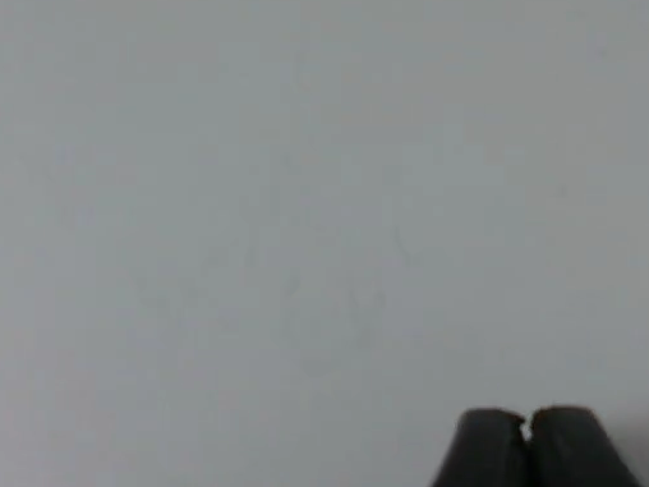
### Camera-to-surface at (578, 240) range (inches)?
22.6

### How far away does the surface at (496, 349) sit from the point where this was shot (inches)?
23.5

### I want to know how far the surface at (544, 371) is from the camera. Answer in inches.
23.5

### Guess how far the surface at (322, 316) is from the lens. Answer in inches.
24.0

### the depth at the surface at (597, 363) (inches)?
23.2

### Camera distance of the surface at (429, 477) (inches)?
24.7

### Could you work out the distance between the surface at (496, 349) and the surface at (429, 477) (inches)?
3.2

### What is the direct line distance between the surface at (544, 371) and the surface at (224, 425) (inches)?
6.9

